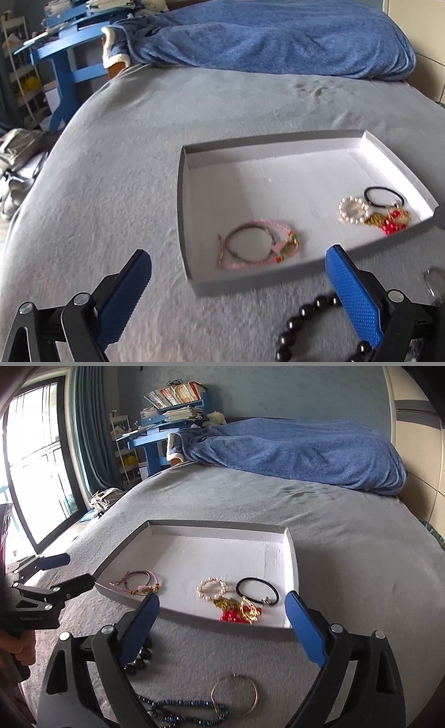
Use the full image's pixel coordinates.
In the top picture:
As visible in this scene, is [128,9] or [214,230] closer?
[214,230]

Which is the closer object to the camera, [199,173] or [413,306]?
[413,306]

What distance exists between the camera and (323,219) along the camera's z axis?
0.233 meters

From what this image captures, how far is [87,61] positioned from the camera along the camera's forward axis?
1.402 meters

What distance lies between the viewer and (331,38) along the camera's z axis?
2.502 ft

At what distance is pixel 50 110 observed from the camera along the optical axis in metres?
1.403

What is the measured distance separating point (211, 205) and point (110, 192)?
0.141 metres

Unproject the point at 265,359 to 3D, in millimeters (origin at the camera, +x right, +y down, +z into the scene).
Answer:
(30, 136, 132)

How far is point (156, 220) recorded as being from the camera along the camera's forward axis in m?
0.246

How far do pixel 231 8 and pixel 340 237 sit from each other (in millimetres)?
1120

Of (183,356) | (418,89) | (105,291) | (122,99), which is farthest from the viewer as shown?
(418,89)

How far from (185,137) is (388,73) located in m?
0.927

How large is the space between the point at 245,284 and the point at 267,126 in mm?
314

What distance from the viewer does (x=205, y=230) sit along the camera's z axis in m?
0.231

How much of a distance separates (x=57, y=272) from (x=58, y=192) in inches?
5.35

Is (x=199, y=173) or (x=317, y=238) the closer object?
(x=317, y=238)

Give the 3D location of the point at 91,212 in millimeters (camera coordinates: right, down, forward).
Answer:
(-166, 38, 251)

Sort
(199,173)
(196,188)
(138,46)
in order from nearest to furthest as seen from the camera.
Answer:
(196,188)
(199,173)
(138,46)

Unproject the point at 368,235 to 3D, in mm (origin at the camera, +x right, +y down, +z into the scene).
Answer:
(159, 59, 207)

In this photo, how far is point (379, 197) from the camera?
24.7 centimetres

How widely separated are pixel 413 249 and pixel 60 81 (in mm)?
1973

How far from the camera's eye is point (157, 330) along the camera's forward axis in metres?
0.154

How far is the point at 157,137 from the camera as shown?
0.392m
